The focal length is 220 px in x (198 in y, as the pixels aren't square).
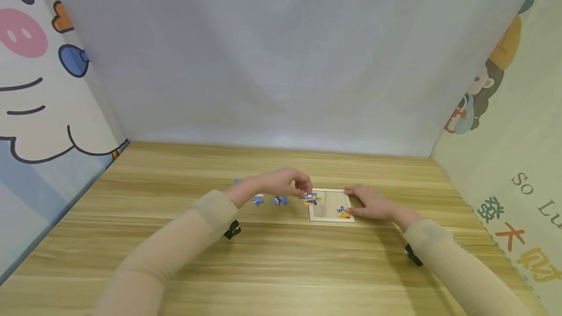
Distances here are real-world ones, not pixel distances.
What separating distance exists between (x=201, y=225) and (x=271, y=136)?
43.1 centimetres

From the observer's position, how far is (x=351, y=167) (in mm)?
709

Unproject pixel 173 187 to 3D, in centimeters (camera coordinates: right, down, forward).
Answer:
(-29.8, 8.5, 59.9)

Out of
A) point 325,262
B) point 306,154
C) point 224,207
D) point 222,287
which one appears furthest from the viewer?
point 306,154

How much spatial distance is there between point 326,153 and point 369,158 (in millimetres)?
142

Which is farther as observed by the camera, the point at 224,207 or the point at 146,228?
the point at 146,228

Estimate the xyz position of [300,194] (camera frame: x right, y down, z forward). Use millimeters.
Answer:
(34, 86, 484)

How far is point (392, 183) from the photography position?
0.671 metres

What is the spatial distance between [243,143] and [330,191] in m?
0.320

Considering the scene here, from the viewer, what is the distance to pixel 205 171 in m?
0.654

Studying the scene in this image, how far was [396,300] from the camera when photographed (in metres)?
0.423

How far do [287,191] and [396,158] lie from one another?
46.9 centimetres

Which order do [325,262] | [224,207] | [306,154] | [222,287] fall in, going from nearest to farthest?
[224,207], [222,287], [325,262], [306,154]

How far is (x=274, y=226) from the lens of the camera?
52.0 centimetres

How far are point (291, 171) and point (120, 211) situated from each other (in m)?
0.416

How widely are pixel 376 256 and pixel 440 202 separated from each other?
0.284 m

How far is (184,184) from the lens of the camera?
2.008 ft

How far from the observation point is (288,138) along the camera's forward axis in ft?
2.377

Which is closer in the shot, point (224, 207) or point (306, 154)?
point (224, 207)

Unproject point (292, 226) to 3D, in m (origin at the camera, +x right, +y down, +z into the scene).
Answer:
(0.017, 0.176, 0.522)

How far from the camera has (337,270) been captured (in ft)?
1.475

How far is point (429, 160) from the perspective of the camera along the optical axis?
2.454ft
